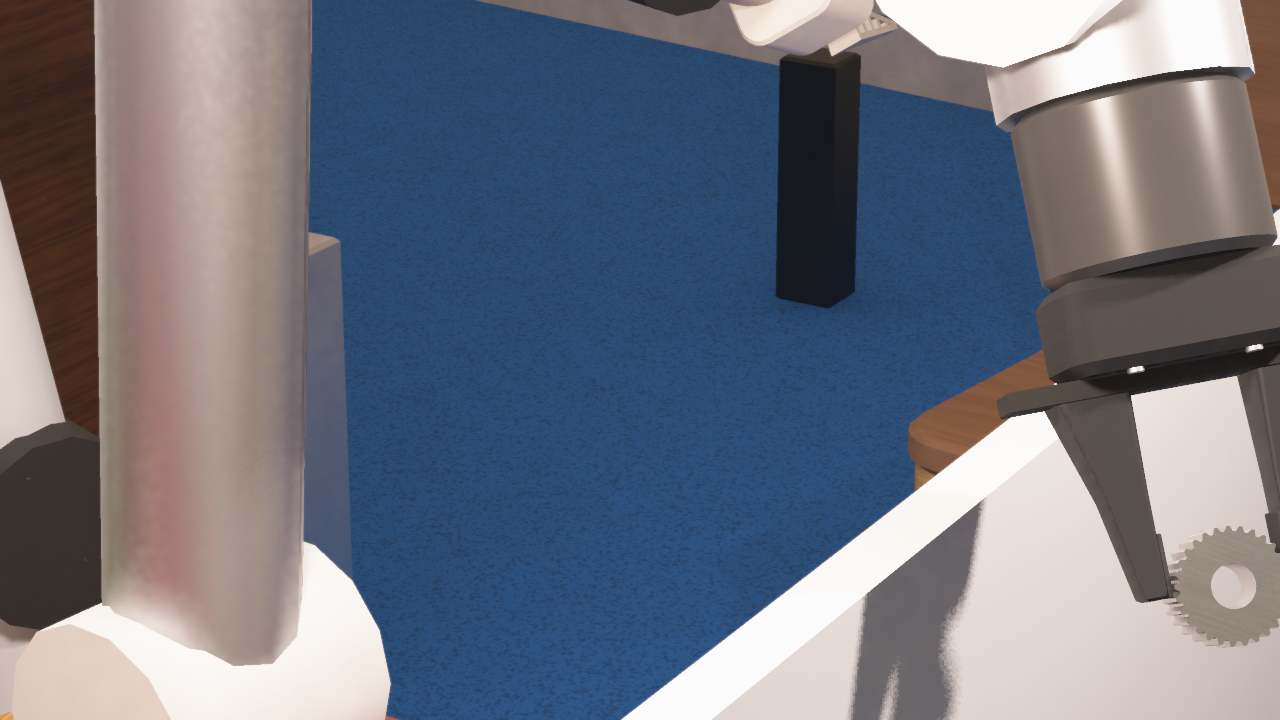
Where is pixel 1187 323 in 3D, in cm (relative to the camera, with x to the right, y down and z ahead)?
(15.0, -1.0, 87.0)

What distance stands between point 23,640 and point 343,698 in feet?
0.80

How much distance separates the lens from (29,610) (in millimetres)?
1351

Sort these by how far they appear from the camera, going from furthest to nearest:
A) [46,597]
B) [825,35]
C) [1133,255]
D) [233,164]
[825,35]
[46,597]
[233,164]
[1133,255]

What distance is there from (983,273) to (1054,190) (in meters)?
3.16

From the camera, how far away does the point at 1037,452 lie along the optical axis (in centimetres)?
99.5

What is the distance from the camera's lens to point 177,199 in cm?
107.6

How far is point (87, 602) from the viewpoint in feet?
4.49

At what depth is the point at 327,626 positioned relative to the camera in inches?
46.72

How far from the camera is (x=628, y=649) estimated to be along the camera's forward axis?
3.03 m

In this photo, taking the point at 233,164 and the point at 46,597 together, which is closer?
the point at 233,164

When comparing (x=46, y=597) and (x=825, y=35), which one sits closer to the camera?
(x=46, y=597)

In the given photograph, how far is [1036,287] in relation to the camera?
3.97 meters

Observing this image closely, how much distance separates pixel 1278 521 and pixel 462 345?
2930mm

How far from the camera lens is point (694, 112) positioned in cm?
467.7

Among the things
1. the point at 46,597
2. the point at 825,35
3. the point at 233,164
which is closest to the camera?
the point at 233,164

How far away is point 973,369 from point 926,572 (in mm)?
2796

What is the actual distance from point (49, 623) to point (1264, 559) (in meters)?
0.65

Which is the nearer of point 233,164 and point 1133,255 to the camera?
point 1133,255

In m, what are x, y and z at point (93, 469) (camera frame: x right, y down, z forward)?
(-0.233, 0.047, 1.351)

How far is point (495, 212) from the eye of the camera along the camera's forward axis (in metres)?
4.25

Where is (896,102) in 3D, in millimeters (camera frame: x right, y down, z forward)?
(383, -384, 4725)

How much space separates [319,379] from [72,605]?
1.44 metres
